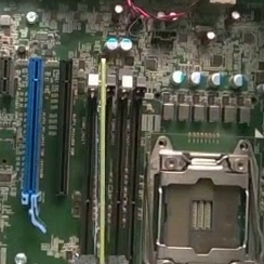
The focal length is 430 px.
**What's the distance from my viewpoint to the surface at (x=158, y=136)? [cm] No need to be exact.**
30 cm

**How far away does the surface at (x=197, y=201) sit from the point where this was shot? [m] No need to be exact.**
0.30 m

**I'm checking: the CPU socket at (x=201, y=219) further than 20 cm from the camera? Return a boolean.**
true

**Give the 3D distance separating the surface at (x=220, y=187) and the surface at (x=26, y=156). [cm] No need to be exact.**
13 cm

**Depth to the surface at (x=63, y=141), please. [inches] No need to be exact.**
11 in

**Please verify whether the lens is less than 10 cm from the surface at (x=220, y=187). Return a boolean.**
false

